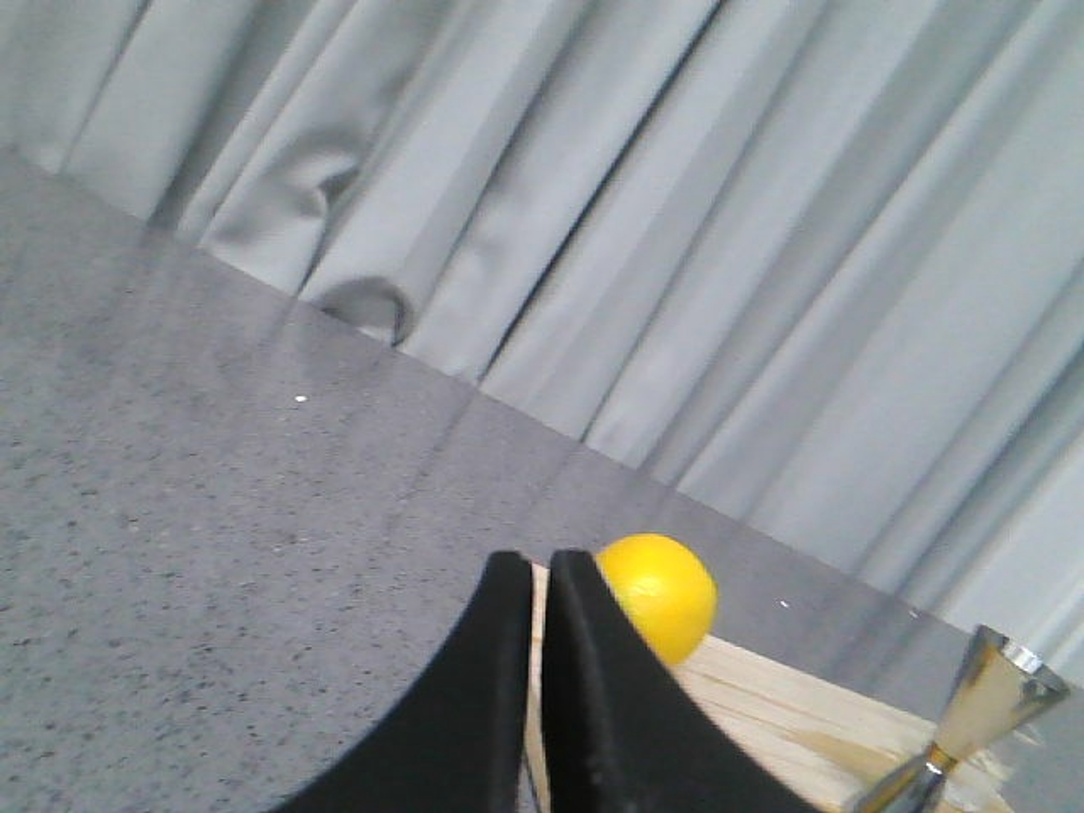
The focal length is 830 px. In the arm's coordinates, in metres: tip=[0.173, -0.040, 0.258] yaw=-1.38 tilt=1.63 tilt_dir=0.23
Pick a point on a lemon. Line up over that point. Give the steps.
Lemon: at (664, 588)
Where the gripper would land: below the picture
Error right in the picture ≈ 0.131 m
Error up in the picture ≈ 0.247 m
Picture right, in the arm's axes = (cos(yaw), sin(yaw)) = (cos(-1.38), sin(-1.38)) = (0.190, -0.982)
Picture up, in the arm's axes = (-sin(yaw), cos(yaw)) = (0.982, 0.190)
Move = error right × picture right + error up × picture up = 0.131 × (0.190, -0.982) + 0.247 × (0.982, 0.190) = (0.267, -0.082) m
Goal = tip + move = (0.173, -0.040) + (0.267, -0.082) = (0.440, -0.122) m
Length of the move = √(0.267² + (-0.082)²) = 0.279 m
Lined up already (within 0.02 m)? 0.279 ≥ 0.02, so no
